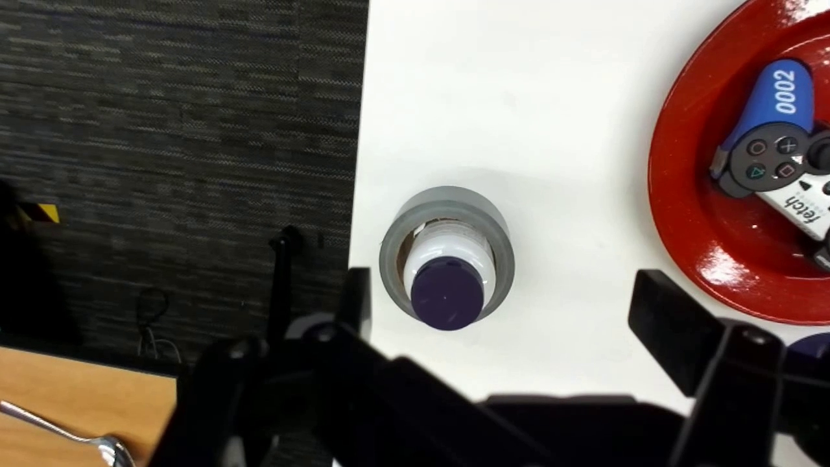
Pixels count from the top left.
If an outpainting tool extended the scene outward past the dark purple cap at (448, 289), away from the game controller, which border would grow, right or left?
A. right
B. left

B.

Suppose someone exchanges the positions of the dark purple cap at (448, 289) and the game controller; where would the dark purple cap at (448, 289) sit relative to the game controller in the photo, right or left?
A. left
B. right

B.

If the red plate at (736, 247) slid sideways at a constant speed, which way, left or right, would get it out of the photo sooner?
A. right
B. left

A.

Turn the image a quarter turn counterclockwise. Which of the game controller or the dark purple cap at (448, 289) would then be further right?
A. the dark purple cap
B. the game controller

A.

